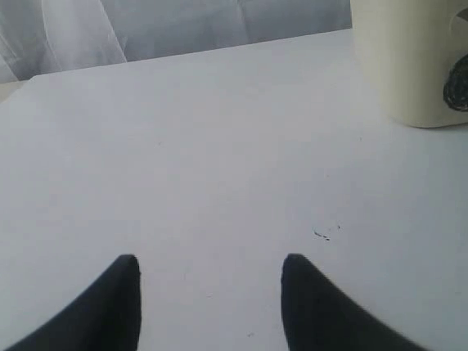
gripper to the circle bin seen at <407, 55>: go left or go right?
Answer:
right
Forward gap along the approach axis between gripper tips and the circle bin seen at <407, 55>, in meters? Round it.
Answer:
0.26
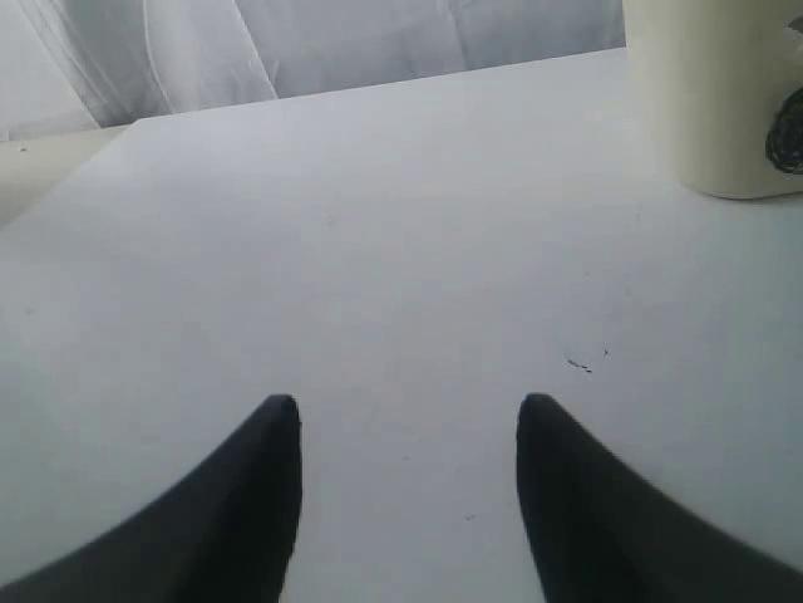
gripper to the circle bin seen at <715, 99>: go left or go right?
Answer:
right
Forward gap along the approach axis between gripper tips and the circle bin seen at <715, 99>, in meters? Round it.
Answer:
0.27
